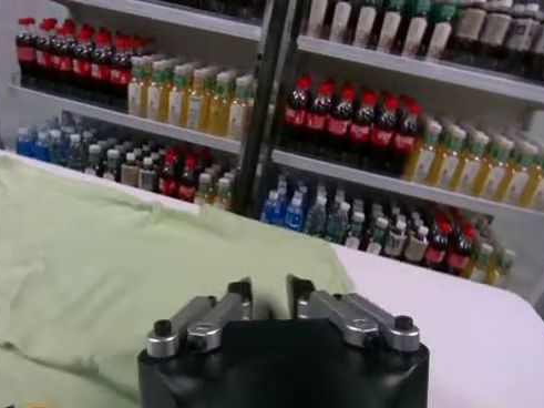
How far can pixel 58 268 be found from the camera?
350 millimetres

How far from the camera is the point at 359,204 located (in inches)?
52.99

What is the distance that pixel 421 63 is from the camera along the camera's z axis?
1.084 meters

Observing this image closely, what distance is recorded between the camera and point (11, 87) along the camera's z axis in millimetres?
1292

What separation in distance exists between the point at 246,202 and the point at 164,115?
1.361 feet

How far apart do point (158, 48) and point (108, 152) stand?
18.33 inches

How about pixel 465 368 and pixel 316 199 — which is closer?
pixel 465 368

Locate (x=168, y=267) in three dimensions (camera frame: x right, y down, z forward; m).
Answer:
(-0.111, 0.069, 0.391)

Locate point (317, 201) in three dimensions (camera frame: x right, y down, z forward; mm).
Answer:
(153, -9, 1258)

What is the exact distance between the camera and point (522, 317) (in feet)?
1.481

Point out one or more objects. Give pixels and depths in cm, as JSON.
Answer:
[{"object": "shirt", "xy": [71, 267], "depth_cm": 35.5}]

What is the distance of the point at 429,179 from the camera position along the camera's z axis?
1.194m

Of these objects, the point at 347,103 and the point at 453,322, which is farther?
the point at 347,103

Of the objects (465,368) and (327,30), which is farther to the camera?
(327,30)

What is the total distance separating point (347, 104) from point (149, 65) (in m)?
0.683

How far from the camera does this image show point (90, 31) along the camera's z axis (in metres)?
1.371

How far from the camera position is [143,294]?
34.3 centimetres

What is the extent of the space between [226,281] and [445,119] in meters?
1.219
